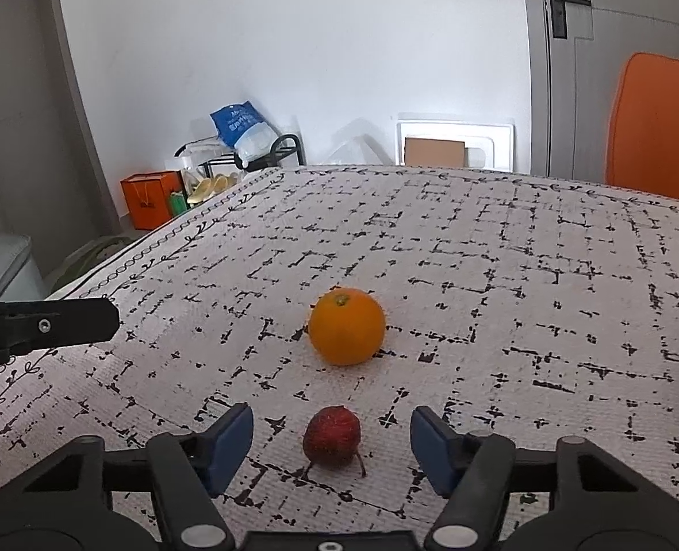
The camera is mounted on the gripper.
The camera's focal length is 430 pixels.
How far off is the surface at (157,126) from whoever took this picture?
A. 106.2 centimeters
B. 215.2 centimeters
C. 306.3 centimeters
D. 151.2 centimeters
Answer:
B
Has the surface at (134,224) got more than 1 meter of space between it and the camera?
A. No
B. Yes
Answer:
B
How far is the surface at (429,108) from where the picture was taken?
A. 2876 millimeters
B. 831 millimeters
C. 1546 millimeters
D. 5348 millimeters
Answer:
C
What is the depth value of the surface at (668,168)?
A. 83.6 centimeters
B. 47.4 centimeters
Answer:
B
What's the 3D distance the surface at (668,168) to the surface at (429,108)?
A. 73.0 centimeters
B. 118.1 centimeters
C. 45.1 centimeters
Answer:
B
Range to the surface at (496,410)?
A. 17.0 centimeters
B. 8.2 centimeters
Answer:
A
